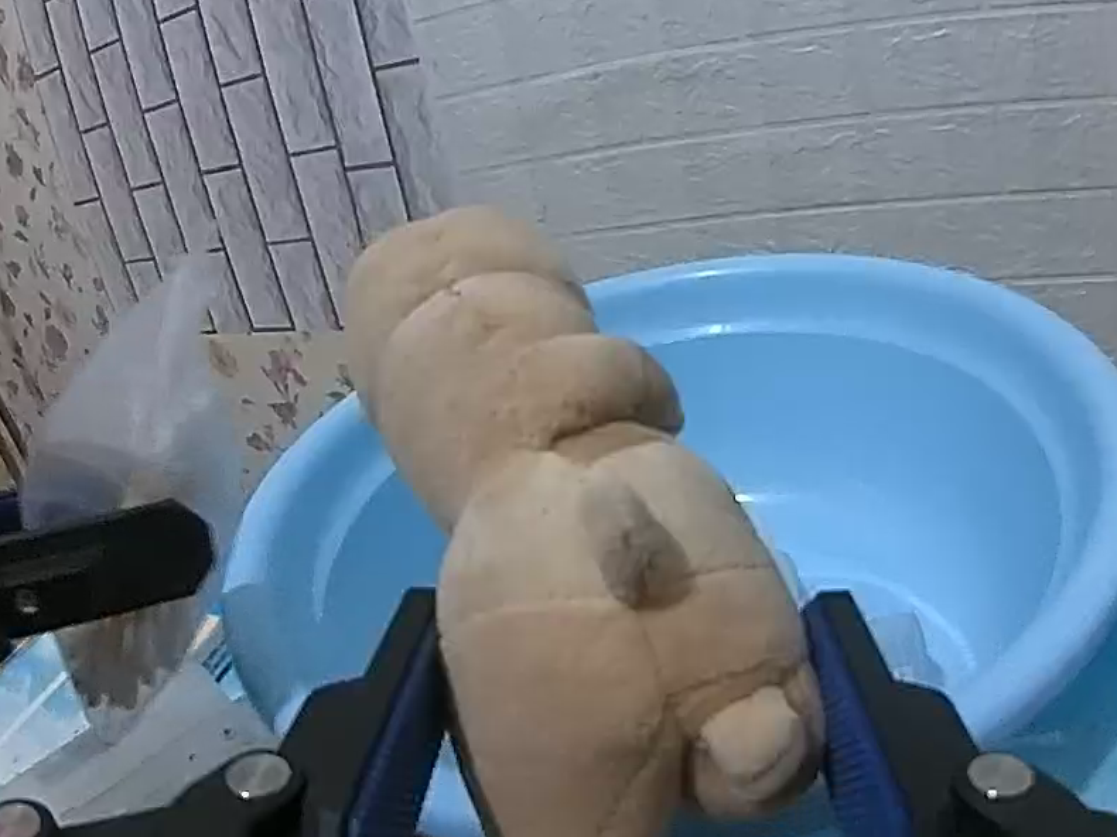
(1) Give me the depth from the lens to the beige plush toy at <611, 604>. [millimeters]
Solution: 94 millimeters from the camera.
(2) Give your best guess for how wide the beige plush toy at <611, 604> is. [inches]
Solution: 1.6 inches wide.
